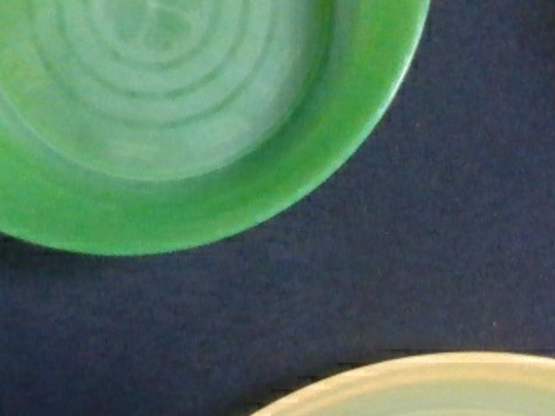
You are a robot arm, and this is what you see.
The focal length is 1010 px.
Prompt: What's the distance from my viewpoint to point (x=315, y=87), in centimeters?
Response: 23.7 cm

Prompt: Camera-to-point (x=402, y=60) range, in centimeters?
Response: 19.4 cm

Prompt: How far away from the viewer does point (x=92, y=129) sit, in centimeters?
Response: 23.9 cm

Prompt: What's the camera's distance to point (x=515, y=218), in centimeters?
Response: 23.9 cm

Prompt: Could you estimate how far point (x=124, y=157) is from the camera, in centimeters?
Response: 23.9 cm

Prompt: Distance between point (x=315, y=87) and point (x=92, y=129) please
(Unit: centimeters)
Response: 5.3 cm

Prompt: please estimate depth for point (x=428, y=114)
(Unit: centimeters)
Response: 24.1 cm

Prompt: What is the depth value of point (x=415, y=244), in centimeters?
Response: 23.9 cm

